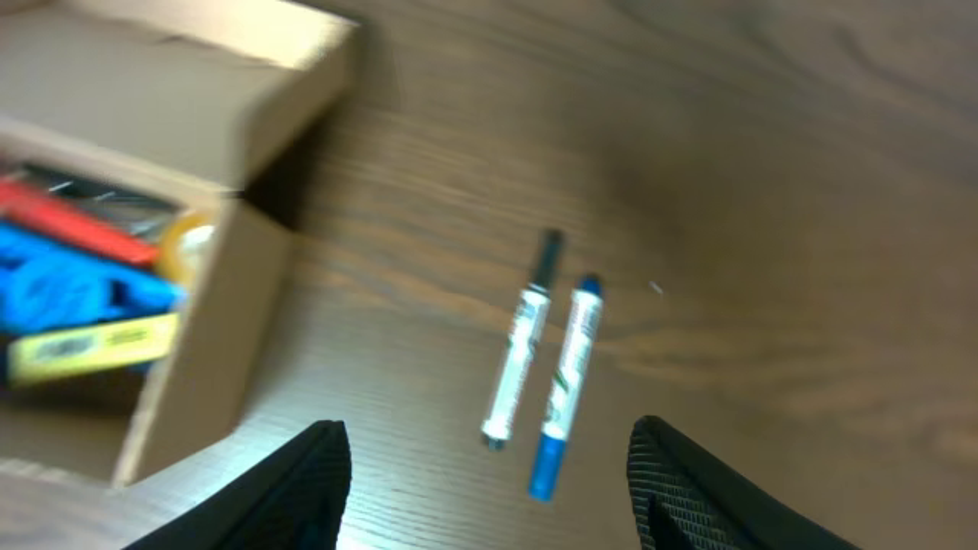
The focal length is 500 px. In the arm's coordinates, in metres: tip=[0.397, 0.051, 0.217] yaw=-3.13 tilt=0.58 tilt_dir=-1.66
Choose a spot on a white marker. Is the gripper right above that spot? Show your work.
White marker: at (535, 298)
Spot straight below the gripper: (461, 378)
Offset right in the image ≈ 0.046 m
Offset up in the image ≈ 0.050 m
Image right, in the arm's axes = (cos(yaw), sin(yaw)) = (cos(-3.13), sin(-3.13)) = (-1.000, -0.012)
Image up, in the arm's axes = (-sin(yaw), cos(yaw)) = (0.012, -1.000)
Move = offset right × image right + offset up × image up = 0.046 × (-1.000, -0.012) + 0.050 × (0.012, -1.000) = (-0.045, -0.051) m
Goal = tip + move = (0.397, 0.051) + (-0.045, -0.051) = (0.352, 0.000) m
Length of the move = √((-0.045)² + (-0.051)²) = 0.068 m
Lined up (within 0.02 m)? 0.068 ≥ 0.02, so no
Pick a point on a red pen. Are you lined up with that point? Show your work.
Red pen: at (32, 208)
Spot straight below the gripper: (461, 378)
Offset right in the image ≈ -0.257 m
Offset up in the image ≈ 0.098 m
Image right, in the arm's axes = (cos(yaw), sin(yaw)) = (cos(-3.13), sin(-3.13)) = (-1.000, -0.012)
Image up, in the arm's axes = (-sin(yaw), cos(yaw)) = (0.012, -1.000)
Move = offset right × image right + offset up × image up = -0.257 × (-1.000, -0.012) + 0.098 × (0.012, -1.000) = (0.258, -0.095) m
Goal = tip + move = (0.397, 0.051) + (0.258, -0.095) = (0.655, -0.044) m
Length of the move = √(0.258² + (-0.095)²) = 0.275 m
Lined up (within 0.02 m)? 0.275 ≥ 0.02, so no
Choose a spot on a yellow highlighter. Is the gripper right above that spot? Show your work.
Yellow highlighter: at (63, 353)
Spot straight below the gripper: (461, 378)
Offset right in the image ≈ -0.217 m
Offset up in the image ≈ 0.014 m
Image right, in the arm's axes = (cos(yaw), sin(yaw)) = (cos(-3.13), sin(-3.13)) = (-1.000, -0.012)
Image up, in the arm's axes = (-sin(yaw), cos(yaw)) = (0.012, -1.000)
Move = offset right × image right + offset up × image up = -0.217 × (-1.000, -0.012) + 0.014 × (0.012, -1.000) = (0.217, -0.011) m
Goal = tip + move = (0.397, 0.051) + (0.217, -0.011) = (0.614, 0.040) m
Length of the move = √(0.217² + (-0.011)²) = 0.217 m
Lined up (within 0.02 m)? 0.217 ≥ 0.02, so no
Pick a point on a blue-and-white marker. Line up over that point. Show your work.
Blue-and-white marker: at (586, 310)
Spot straight below the gripper: (461, 378)
Offset right in the image ≈ 0.081 m
Offset up in the image ≈ 0.044 m
Image right, in the arm's axes = (cos(yaw), sin(yaw)) = (cos(-3.13), sin(-3.13)) = (-1.000, -0.012)
Image up, in the arm's axes = (-sin(yaw), cos(yaw)) = (0.012, -1.000)
Move = offset right × image right + offset up × image up = 0.081 × (-1.000, -0.012) + 0.044 × (0.012, -1.000) = (-0.080, -0.045) m
Goal = tip + move = (0.397, 0.051) + (-0.080, -0.045) = (0.317, 0.006) m
Length of the move = √((-0.080)² + (-0.045)²) = 0.092 m
Lined up already (within 0.02 m)? 0.092 ≥ 0.02, so no
